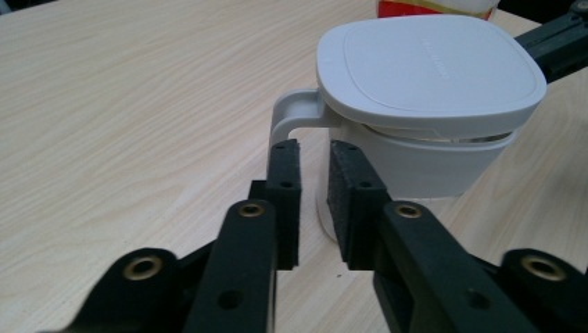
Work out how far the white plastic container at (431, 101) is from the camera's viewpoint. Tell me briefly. Roughly 11.2 cm.
